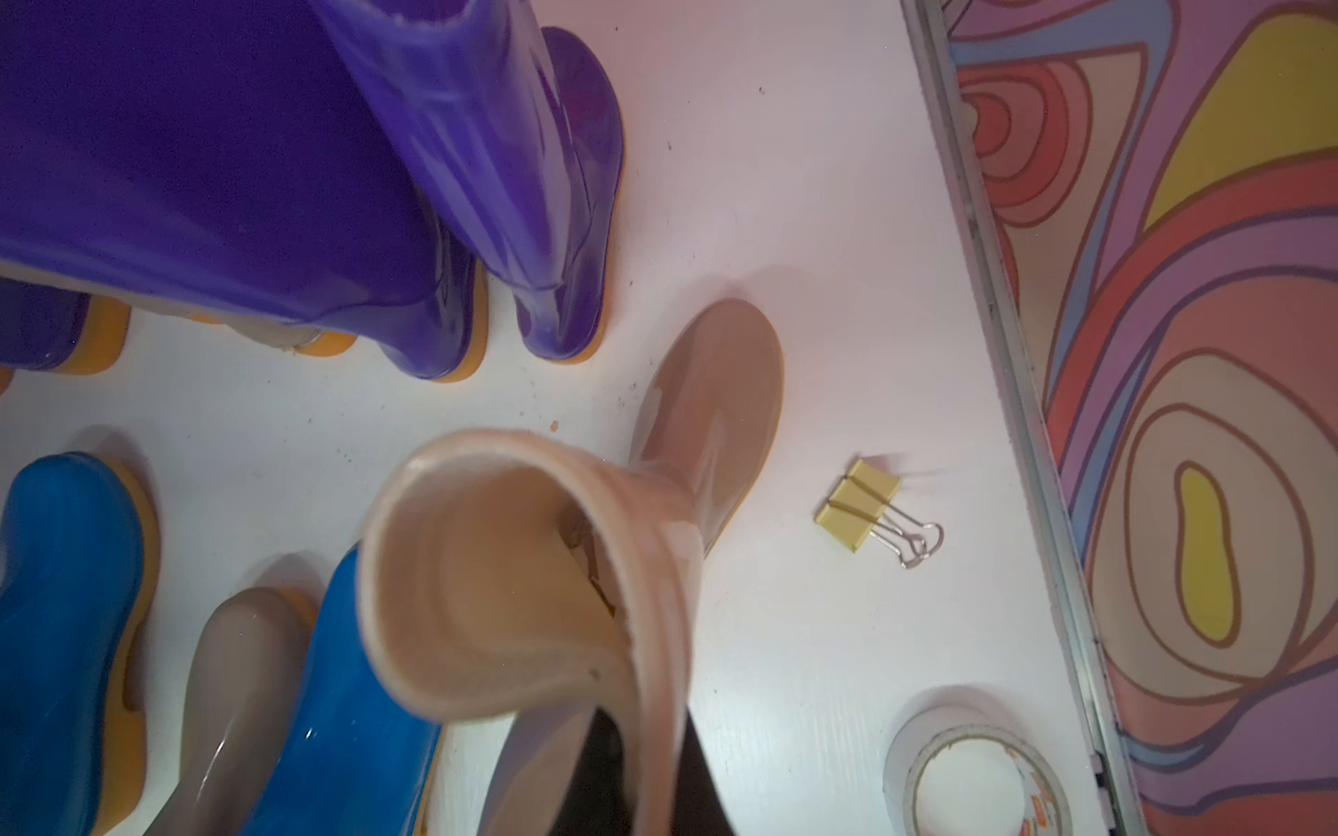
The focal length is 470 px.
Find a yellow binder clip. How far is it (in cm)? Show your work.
Position in the image: (857, 512)
Endpoints: (836, 486), (931, 555)
Size in pixels = √((931 − 836)² + (555 − 486)²) = 117 px
True size ≈ 7.6 cm
Distance = focal length × true size / size in pixels = 470 × 7.6 / 117 = 30.5 cm
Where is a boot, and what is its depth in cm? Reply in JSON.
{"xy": [495, 102], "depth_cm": 10.1}
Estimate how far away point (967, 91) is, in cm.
41.1
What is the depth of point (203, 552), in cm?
34.4
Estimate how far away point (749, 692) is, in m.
0.308
